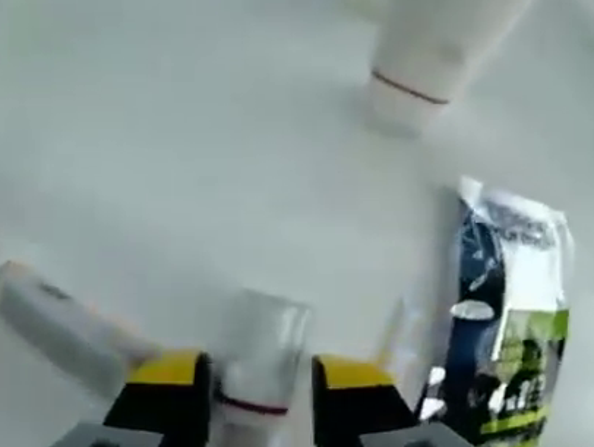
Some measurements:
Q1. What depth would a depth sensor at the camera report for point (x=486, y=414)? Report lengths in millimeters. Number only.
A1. 122

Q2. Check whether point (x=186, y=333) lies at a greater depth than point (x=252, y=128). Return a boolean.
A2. False

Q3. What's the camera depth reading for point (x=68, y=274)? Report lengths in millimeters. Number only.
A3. 122

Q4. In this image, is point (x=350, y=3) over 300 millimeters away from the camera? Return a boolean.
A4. False

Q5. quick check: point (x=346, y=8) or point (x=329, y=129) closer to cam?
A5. point (x=329, y=129)

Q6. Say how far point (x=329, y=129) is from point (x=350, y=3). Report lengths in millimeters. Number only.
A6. 113

